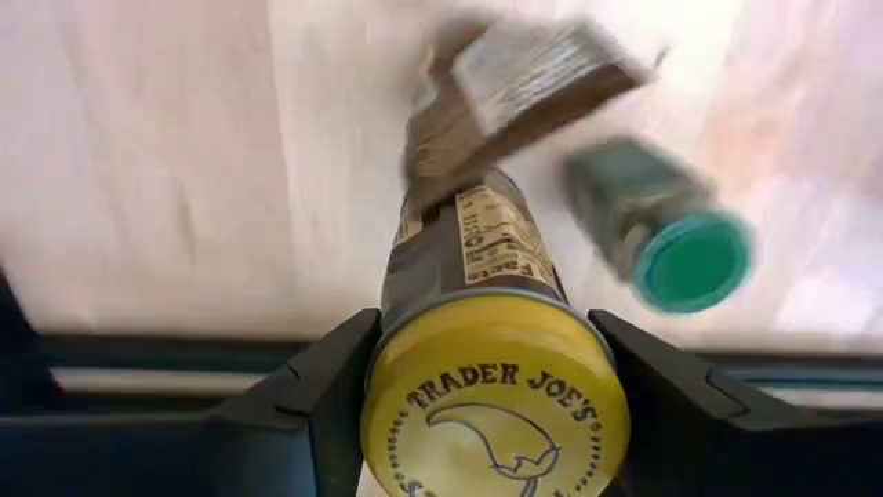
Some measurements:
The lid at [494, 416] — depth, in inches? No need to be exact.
Around 3 in.
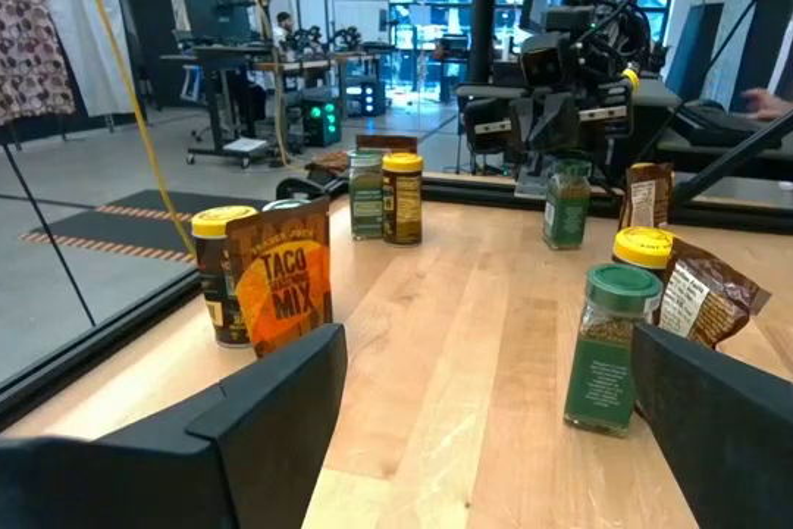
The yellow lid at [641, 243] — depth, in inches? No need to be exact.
Around 13 in.
